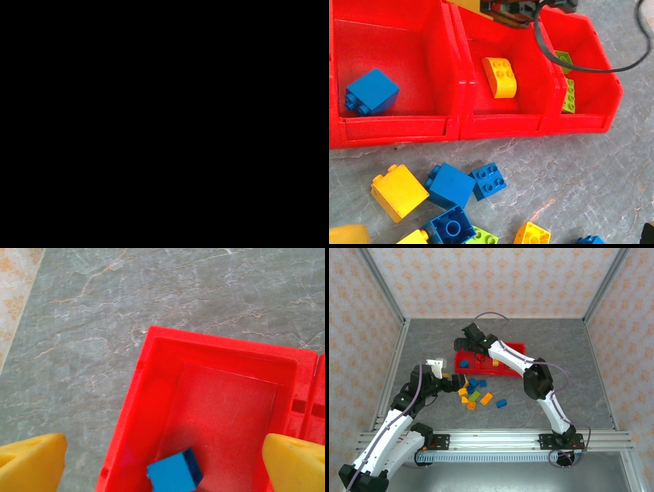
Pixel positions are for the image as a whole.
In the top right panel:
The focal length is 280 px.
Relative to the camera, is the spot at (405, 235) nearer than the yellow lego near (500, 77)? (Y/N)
Y
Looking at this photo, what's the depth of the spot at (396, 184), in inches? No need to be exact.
around 10 inches
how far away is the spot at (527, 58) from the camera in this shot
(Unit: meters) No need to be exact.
around 0.37 meters
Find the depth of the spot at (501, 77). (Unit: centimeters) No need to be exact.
around 37 centimeters
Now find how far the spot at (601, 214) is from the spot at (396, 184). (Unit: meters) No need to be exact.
around 0.28 meters
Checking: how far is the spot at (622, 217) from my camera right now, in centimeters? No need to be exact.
around 39 centimeters
